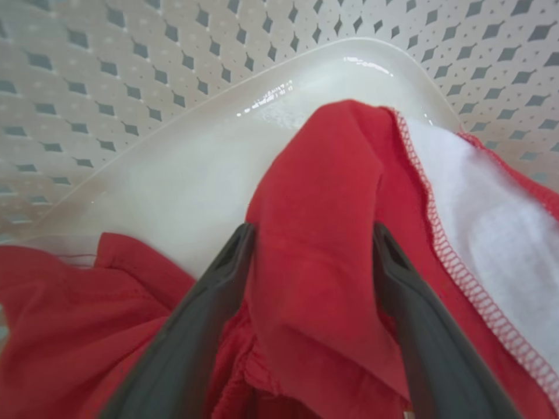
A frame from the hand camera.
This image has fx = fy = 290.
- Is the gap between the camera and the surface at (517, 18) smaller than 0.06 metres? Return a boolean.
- false
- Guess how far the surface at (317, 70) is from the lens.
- 17.0 centimetres
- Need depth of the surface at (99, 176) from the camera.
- 15.8 centimetres
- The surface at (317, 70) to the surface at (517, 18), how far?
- 10.0 centimetres
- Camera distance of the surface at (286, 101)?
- 17.5 centimetres
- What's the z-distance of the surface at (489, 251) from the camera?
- 9.4 centimetres
